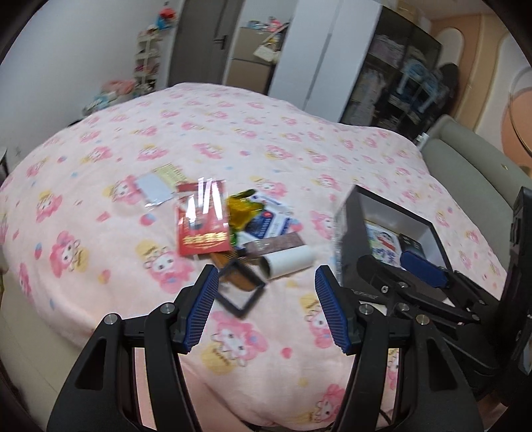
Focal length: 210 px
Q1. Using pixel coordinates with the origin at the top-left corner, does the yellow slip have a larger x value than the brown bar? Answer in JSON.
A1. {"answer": "no"}

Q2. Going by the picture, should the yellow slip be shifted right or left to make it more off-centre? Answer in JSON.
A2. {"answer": "left"}

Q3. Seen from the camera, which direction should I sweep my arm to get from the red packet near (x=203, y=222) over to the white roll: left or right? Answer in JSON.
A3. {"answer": "right"}

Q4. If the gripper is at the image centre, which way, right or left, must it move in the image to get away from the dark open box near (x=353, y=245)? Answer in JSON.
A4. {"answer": "left"}

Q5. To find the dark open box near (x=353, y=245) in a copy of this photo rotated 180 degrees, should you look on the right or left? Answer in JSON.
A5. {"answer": "left"}

